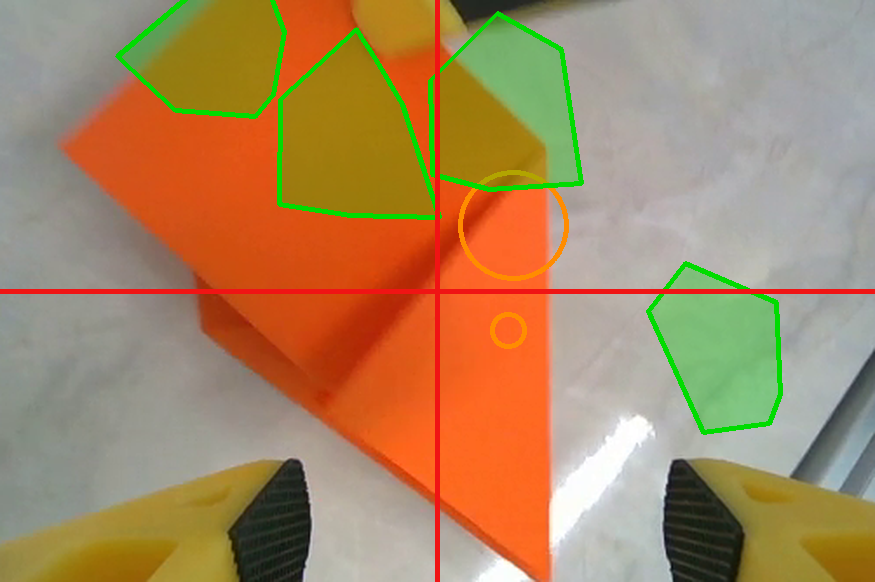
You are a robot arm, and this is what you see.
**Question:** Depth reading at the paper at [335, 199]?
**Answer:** About 0.186 m.

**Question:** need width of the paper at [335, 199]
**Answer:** About 0.145 m.

